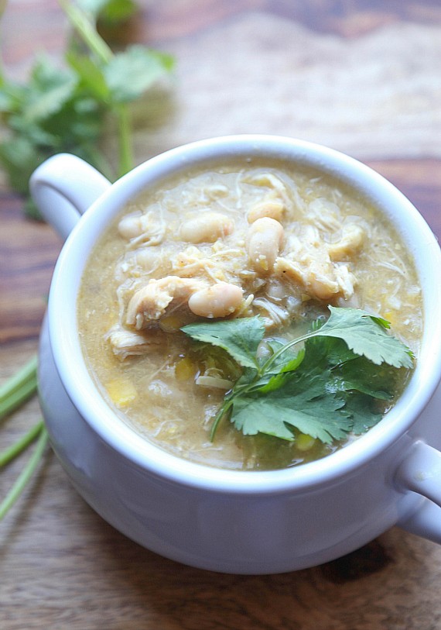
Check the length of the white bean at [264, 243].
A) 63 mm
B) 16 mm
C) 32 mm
B
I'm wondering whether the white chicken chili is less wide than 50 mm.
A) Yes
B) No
B
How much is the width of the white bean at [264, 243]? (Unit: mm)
10 mm.
